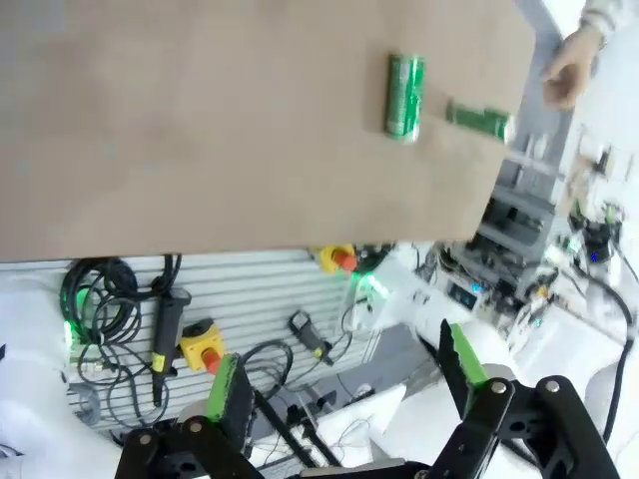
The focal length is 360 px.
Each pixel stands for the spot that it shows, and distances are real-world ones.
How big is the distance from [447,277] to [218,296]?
7.636ft

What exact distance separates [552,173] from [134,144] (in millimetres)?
2437

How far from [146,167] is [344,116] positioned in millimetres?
280

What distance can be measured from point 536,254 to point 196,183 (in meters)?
2.170

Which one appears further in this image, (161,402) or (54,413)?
(161,402)

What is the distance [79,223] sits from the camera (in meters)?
0.341

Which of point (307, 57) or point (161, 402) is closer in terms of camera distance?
point (307, 57)

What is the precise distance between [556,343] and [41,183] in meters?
2.798

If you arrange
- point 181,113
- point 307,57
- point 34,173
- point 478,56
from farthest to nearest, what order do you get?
1. point 478,56
2. point 307,57
3. point 181,113
4. point 34,173

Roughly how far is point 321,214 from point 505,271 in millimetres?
2230

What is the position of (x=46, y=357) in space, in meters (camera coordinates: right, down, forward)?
(-0.350, 0.142, 0.354)

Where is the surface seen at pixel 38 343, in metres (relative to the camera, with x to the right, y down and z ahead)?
(-0.367, 0.127, 0.359)

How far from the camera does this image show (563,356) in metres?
2.090

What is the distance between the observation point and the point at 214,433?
0.090 meters

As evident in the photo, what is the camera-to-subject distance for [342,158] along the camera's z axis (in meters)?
0.528

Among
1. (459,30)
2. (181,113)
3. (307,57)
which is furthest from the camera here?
(459,30)

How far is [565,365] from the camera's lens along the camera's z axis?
6.795 feet

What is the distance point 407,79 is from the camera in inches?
18.94

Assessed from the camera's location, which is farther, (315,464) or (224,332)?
(224,332)

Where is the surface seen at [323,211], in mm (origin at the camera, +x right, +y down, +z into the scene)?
(6, -54, 556)

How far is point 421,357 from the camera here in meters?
3.292

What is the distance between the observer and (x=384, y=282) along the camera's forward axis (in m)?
0.875

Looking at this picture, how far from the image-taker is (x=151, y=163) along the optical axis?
36.6 cm
